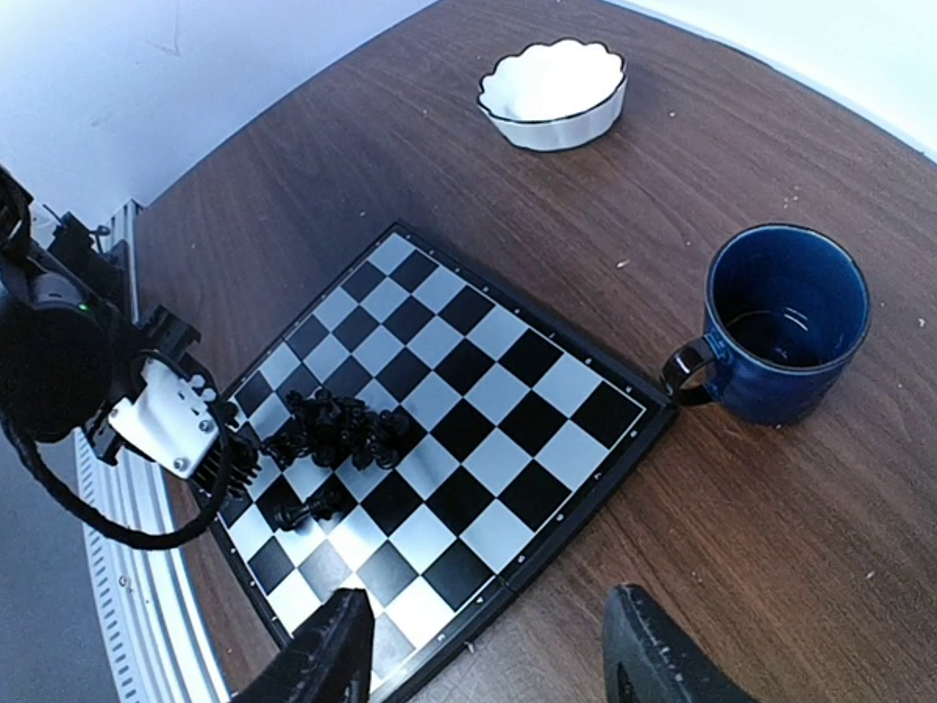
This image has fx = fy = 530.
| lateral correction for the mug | right by 18.1 cm |
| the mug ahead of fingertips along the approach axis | 20.5 cm |
